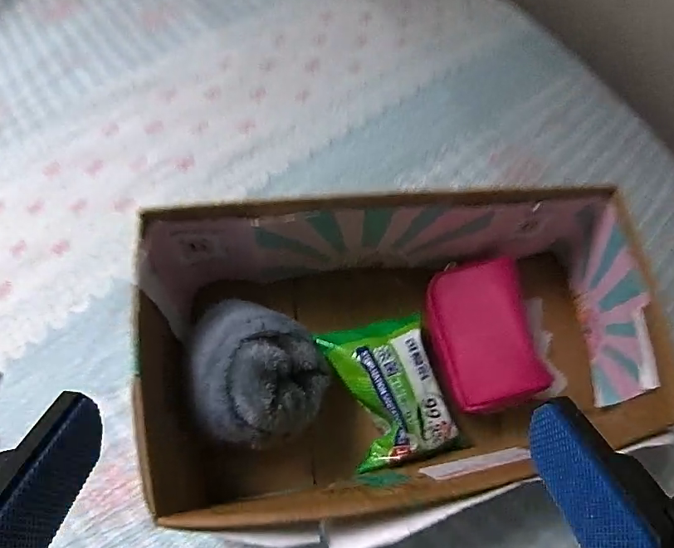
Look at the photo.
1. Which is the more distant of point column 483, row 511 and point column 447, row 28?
Point column 447, row 28
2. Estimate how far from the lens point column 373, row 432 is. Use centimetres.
33.8 cm
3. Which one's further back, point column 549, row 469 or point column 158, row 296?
Point column 158, row 296
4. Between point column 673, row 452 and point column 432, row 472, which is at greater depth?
Point column 673, row 452
